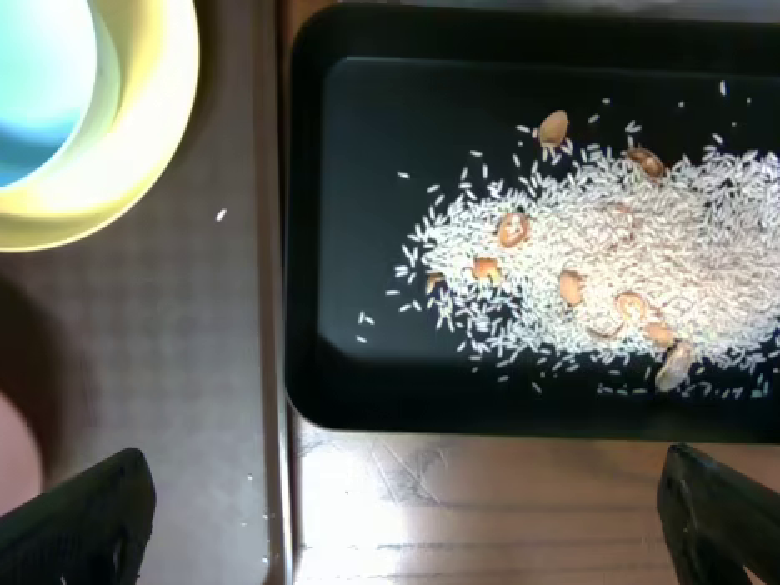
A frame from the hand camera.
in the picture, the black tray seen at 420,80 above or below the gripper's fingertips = Above.
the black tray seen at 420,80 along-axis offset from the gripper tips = 217 mm.
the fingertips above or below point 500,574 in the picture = Above.
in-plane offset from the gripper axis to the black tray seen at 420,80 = 11 mm right, then 58 mm up.
